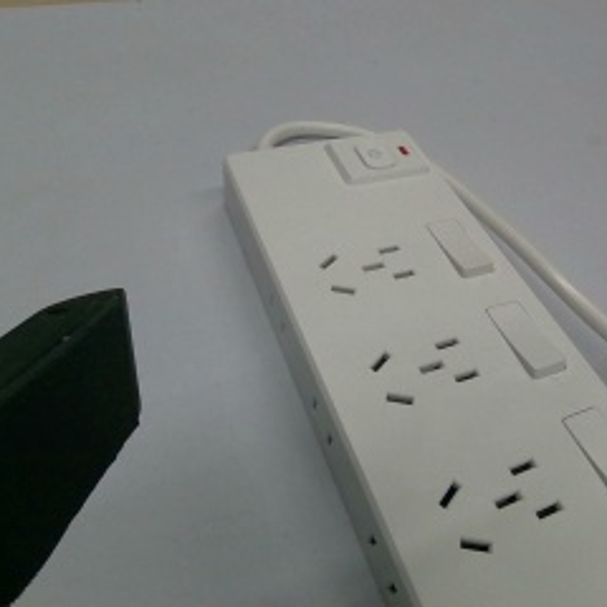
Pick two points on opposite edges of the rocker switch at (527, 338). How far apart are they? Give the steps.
Physical span: about 3.0 cm
Edges: (503, 305), (554, 374)
Span in the image = sqrt((554 - 503)^2 + (374 - 305)^2) = 86 px
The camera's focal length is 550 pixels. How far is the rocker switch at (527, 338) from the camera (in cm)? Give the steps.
Depth = focal length * physical span / span in the image = 550 * 3.0 / 86 = 19.2 cm
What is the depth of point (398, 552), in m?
0.134
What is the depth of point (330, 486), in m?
0.167
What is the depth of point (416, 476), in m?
0.147
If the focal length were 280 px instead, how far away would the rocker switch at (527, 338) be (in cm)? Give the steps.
Depth = focal length * physical span / span in the image = 280 * 3.0 / 86 = 9.8 cm
